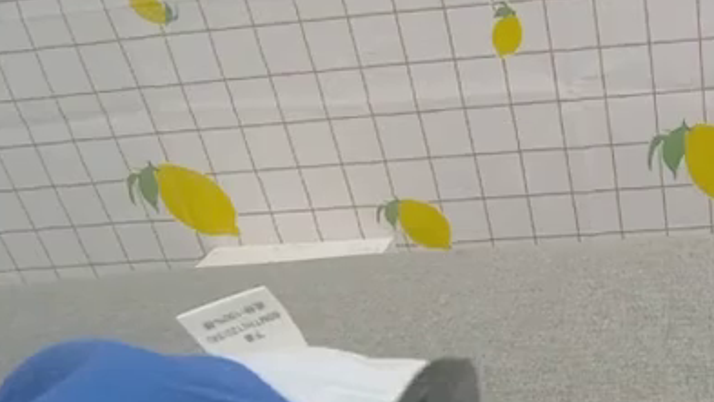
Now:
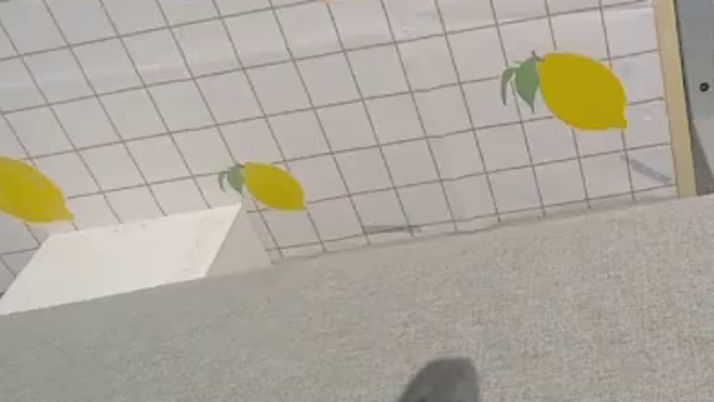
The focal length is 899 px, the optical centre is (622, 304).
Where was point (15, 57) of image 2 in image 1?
[219, 80]
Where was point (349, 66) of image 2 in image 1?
[513, 119]
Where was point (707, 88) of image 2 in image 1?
out of view
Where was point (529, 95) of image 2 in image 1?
[674, 162]
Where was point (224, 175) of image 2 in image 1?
[382, 208]
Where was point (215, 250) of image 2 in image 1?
hidden
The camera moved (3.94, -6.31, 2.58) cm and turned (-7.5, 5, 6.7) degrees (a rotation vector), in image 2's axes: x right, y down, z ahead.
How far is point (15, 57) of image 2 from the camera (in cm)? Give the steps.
In image 1: (219, 80)
Lens distortion: too large to triangulate
Estimated depth ≈ 82.3 cm
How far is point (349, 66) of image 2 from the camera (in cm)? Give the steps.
In image 1: (513, 119)
Lens distortion: small
Corrected for the turn = (513, 119) rotated by (7.5, -5, -6.7) degrees = (398, 8)
Shift in y = 8 - 66 = -58 px
Pixels from centre = 8 - 304 = -296 px
Depth = (focal length * move down - pixels from centre * move ahead) / shift = (899 * (-6.31) - (-296) * 2.58) / (-58) = (-5672.69 - (-763.68)) / (-58) = -4909.01 / (-58) = 84.6 cm
